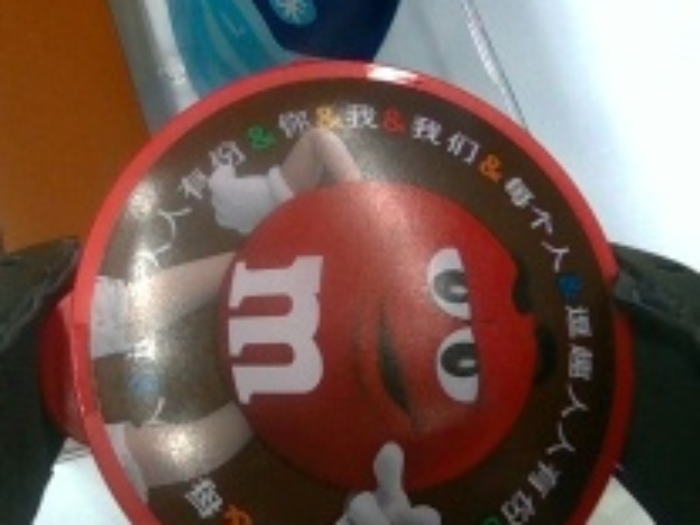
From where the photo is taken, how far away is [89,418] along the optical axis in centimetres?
7.8

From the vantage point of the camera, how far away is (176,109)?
26.8 centimetres

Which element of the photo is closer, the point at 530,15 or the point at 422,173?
the point at 422,173

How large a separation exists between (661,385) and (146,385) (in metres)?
0.057

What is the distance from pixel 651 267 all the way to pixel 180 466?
2.41 inches

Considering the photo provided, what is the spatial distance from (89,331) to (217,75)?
0.569ft

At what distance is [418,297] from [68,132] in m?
0.140

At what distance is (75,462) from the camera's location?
0.735 feet

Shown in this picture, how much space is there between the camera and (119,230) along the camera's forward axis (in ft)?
0.268

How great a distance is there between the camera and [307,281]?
0.086m

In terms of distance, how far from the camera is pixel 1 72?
192mm

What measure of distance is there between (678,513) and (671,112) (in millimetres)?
282

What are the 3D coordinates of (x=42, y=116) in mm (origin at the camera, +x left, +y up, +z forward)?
(85, 40, 192)

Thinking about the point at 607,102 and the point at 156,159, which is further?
the point at 607,102

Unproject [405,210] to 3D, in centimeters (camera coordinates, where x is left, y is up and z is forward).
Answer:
(-0.6, 0.6, 8.8)

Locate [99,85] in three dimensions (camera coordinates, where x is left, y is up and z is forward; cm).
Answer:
(7.1, 5.0, 19.9)

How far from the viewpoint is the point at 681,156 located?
1.069 feet

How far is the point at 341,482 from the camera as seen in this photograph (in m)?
0.085

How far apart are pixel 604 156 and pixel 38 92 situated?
0.739 feet

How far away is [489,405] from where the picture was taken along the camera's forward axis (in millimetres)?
88
